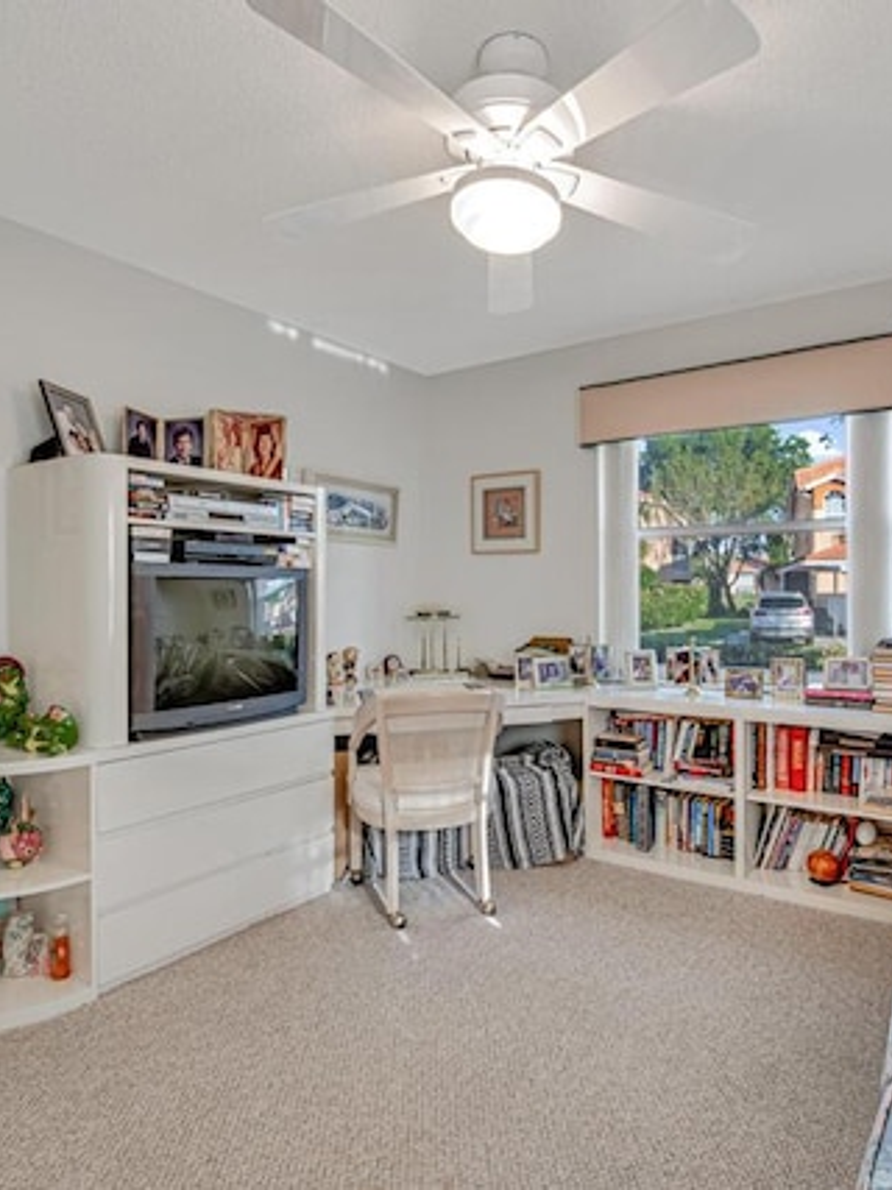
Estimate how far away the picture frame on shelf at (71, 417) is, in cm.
263.3
